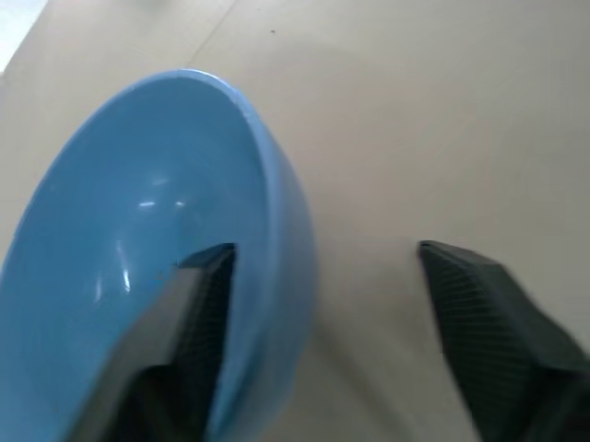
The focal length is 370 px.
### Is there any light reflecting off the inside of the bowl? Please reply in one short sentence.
Yes, a few bright glints show on its inner surface.

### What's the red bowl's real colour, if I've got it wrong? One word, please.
Blue

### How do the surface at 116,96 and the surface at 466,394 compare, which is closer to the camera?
That's the surface at 466,394.

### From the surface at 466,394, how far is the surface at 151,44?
That's roughly 27.2 cm.

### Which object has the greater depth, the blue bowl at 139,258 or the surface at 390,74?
The farther one is the blue bowl at 139,258.

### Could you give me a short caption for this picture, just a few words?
Gripper fingers at a bowl's rim

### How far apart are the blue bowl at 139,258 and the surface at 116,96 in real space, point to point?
About 7.2 cm apart.

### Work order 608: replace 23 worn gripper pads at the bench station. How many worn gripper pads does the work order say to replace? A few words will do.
23 gripper pads

